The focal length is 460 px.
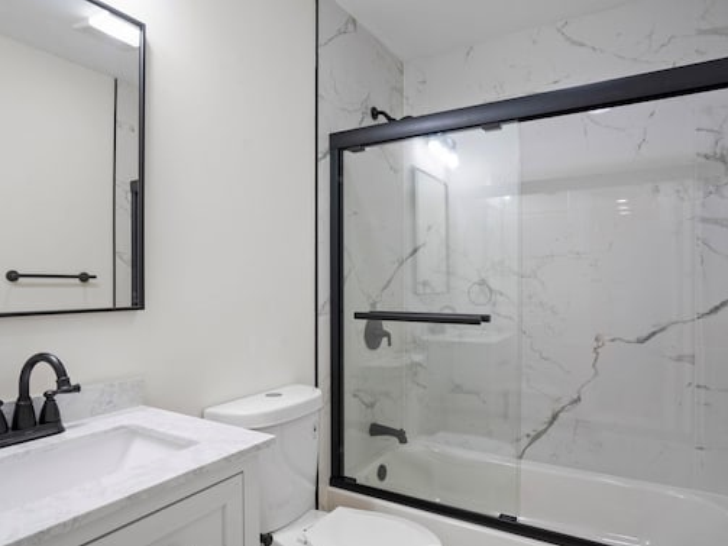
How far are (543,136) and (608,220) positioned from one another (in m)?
0.52

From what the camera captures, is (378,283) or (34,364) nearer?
(34,364)

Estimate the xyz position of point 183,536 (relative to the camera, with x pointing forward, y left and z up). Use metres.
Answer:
(0.84, 0.34, -0.49)

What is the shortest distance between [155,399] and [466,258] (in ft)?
4.33

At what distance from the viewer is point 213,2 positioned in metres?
1.57

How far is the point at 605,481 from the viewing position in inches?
82.4

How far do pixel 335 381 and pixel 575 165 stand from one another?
1558mm

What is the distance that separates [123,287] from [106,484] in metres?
0.63

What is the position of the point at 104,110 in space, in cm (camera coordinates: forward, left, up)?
(124, 70, 43)

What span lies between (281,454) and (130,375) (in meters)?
0.55

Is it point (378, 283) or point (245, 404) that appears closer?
point (245, 404)

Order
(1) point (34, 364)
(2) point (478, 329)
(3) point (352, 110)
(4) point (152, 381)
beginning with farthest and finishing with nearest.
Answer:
(3) point (352, 110)
(2) point (478, 329)
(4) point (152, 381)
(1) point (34, 364)

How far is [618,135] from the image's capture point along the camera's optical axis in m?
2.18

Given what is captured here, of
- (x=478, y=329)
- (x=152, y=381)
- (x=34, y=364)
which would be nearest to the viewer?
(x=34, y=364)

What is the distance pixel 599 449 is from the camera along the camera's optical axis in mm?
2177

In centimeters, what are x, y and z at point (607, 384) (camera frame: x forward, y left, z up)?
(219, -116, -53)

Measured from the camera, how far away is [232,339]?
1609 millimetres

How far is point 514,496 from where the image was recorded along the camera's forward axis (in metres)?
1.79

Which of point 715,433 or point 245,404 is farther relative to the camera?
point 715,433

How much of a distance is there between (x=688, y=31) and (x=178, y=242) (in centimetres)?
237

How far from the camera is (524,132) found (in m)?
2.32

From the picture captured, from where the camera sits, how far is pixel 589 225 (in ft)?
7.37

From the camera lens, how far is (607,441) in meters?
2.17
